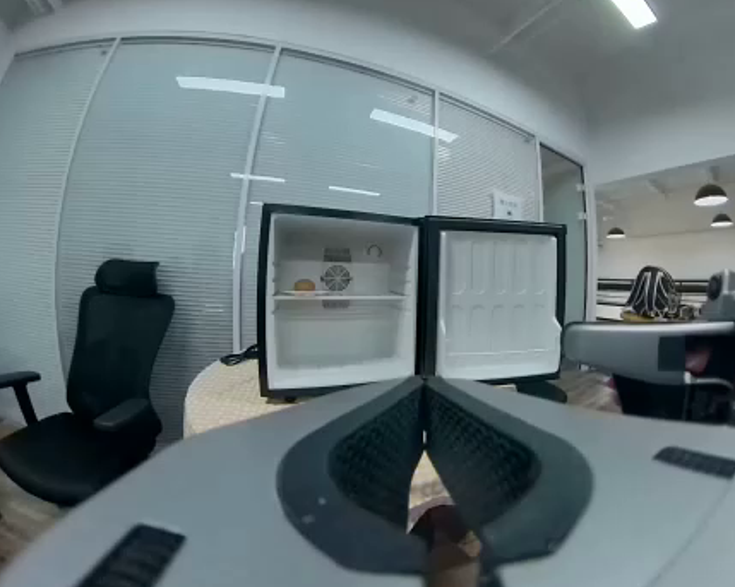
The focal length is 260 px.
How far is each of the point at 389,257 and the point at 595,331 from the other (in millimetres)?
767

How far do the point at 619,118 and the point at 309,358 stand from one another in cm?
370.4

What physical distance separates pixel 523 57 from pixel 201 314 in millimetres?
3439

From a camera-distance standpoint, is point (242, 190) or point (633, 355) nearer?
point (633, 355)

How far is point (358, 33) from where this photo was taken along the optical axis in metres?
1.248

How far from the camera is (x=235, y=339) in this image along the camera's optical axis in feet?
4.260

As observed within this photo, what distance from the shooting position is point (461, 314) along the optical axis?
0.637 meters

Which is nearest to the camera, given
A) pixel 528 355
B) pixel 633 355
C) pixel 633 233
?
pixel 633 355

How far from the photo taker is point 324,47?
1210mm

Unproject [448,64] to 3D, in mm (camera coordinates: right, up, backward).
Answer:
(561, 1763, -1452)

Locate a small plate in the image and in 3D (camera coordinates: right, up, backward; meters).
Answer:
(305,293), at (-0.155, -0.001, -0.658)

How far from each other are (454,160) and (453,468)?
6.096 feet

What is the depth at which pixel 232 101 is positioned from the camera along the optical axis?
113.2 cm

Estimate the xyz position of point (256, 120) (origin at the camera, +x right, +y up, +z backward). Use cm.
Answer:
(-63.8, 90.3, -118.7)

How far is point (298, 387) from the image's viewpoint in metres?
0.631

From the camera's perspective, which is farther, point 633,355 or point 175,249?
point 175,249

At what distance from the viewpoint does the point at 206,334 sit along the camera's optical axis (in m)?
1.259

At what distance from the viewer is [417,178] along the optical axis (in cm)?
148.6
